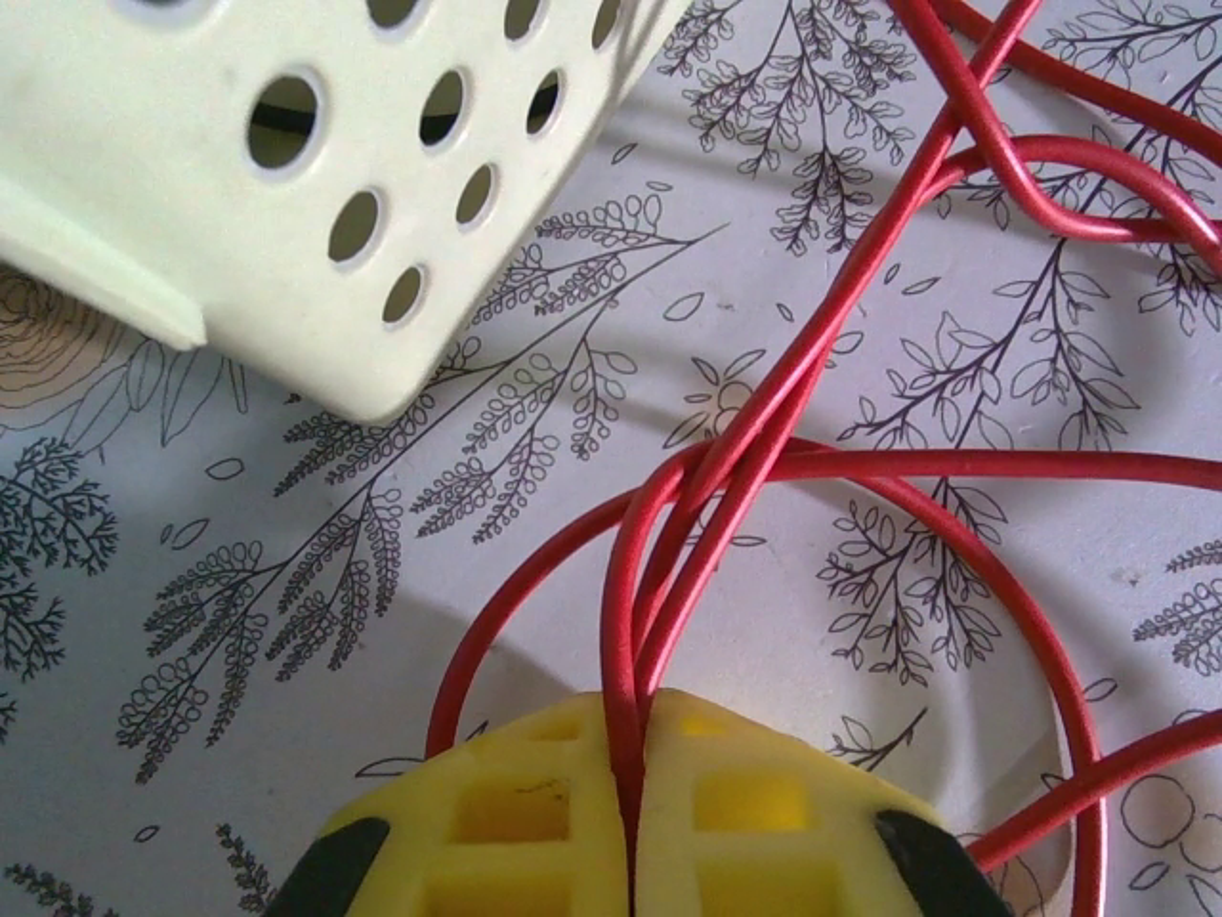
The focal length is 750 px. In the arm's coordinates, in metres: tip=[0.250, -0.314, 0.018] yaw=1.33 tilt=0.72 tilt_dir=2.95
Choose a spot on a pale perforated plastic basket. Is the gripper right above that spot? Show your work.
Pale perforated plastic basket: pixel (142, 201)
Where the gripper would land: (632, 730)
Offset right in the image: about -0.027 m
Offset up in the image: about 0.036 m
Image right, in the arm's axes = (cos(yaw), sin(yaw)) = (cos(1.33), sin(1.33)) = (0.238, 0.971)
Image up, in the arm's axes = (-sin(yaw), cos(yaw)) = (-0.971, 0.238)
Move = offset right * image right + offset up * image up = -0.027 * (0.238, 0.971) + 0.036 * (-0.971, 0.238) = (-0.041, -0.018) m
Goal = tip + move = (0.250, -0.314) + (-0.041, -0.018) = (0.209, -0.332) m
Length of the move = sqrt((-0.041)^2 + (-0.018)^2) = 0.045 m
Lined up (within 0.02 m)? 0.045 >= 0.02, so no
